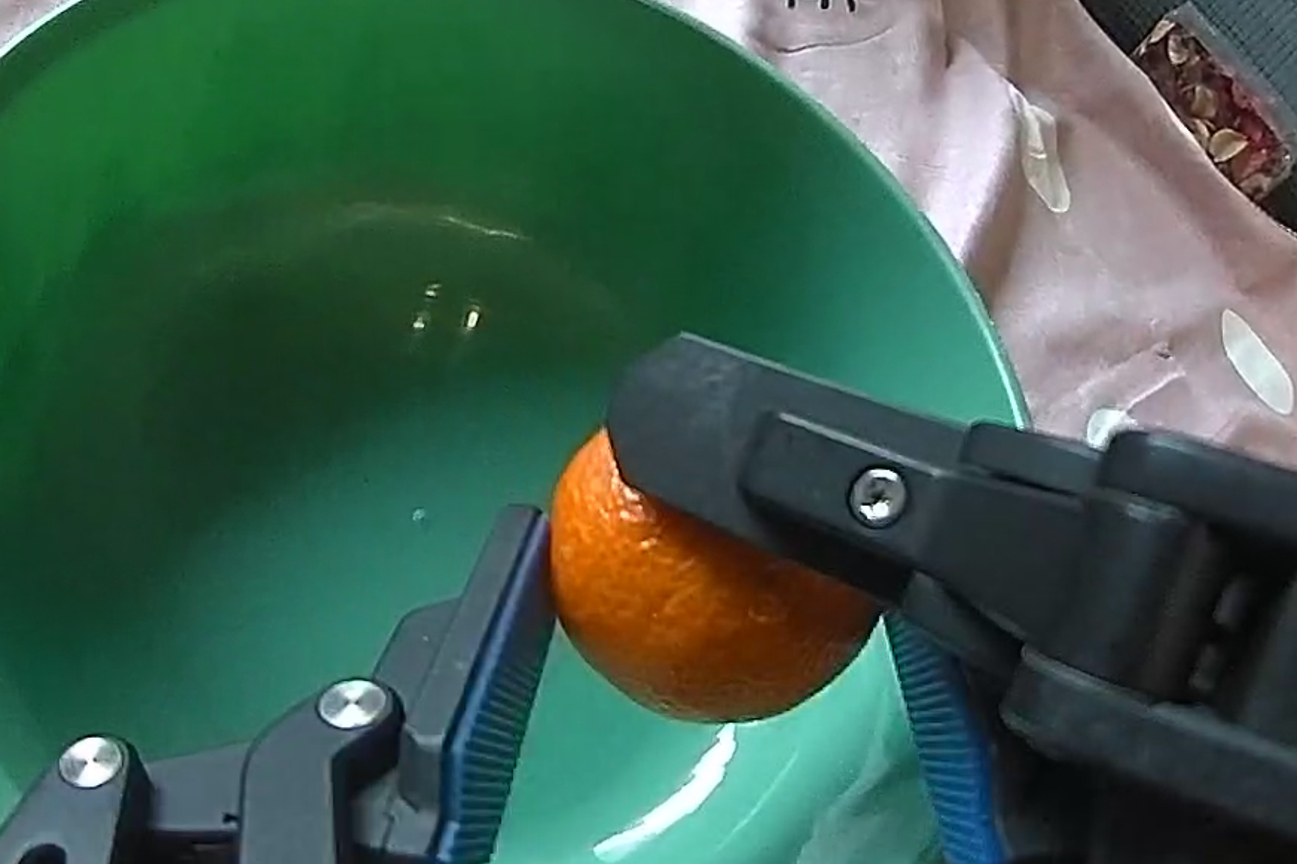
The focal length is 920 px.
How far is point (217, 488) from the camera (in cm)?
16.6
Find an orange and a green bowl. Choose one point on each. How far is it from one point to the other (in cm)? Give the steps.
Orange: pixel (707, 629), depth ≈ 10.0 cm
Green bowl: pixel (284, 260), depth ≈ 19.5 cm
Offset in the image plane ≈ 11.2 cm
Depth offset = 19.5 − 10.0 = 9.5 cm
Distance = √(offset in the image plane² + depth offset²) = √(11.2² + 9.5²) = 14.7 cm
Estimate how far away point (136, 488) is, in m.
0.155
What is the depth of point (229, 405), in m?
0.177
